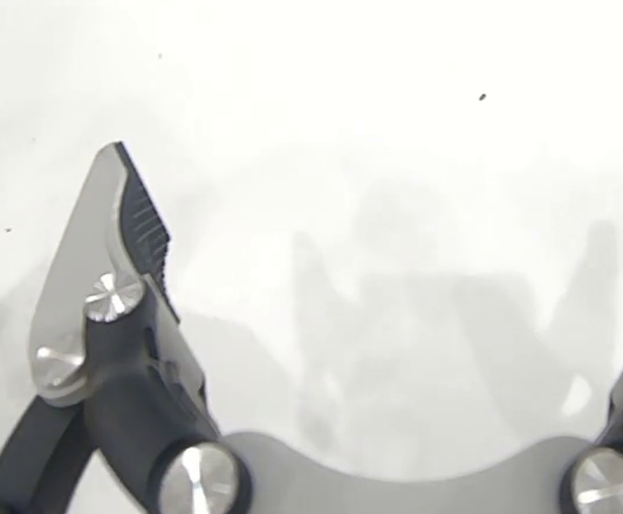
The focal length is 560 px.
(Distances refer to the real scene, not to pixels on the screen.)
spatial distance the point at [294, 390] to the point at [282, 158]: 4 inches
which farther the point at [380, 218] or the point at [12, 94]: The point at [12, 94]
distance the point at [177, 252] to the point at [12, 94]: 6 inches
